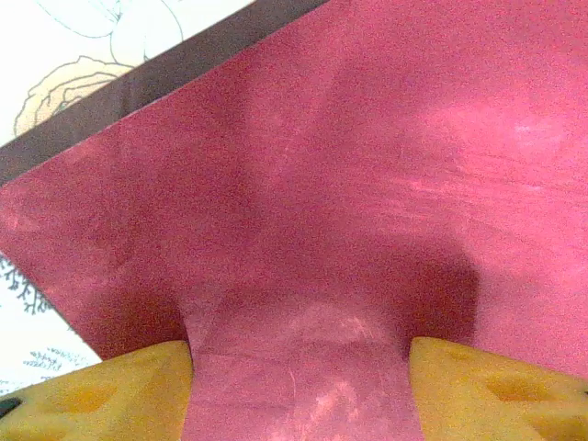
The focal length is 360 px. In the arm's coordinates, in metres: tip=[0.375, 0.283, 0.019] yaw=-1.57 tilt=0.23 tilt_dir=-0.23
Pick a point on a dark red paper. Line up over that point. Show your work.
Dark red paper: at (368, 186)
Going straight down, the gripper lands at: (300, 350)
Gap right in the image ≈ 0.017 m
Gap up in the image ≈ 0.044 m
Image right, in the arm's axes = (cos(yaw), sin(yaw)) = (cos(-1.57), sin(-1.57)) = (0.001, -1.000)
Image up, in the arm's axes = (-sin(yaw), cos(yaw)) = (1.000, 0.001)
Move = gap right · image right + gap up · image up = 0.017 · (0.001, -1.000) + 0.044 · (1.000, 0.001) = (0.044, -0.017) m
Target = tip + move = (0.375, 0.283) + (0.044, -0.017) = (0.419, 0.266) m
Length of the move = √(0.044² + (-0.017)²) = 0.047 m
Lined up before moving (within 0.02 m)? 0.047 ≥ 0.02, so no
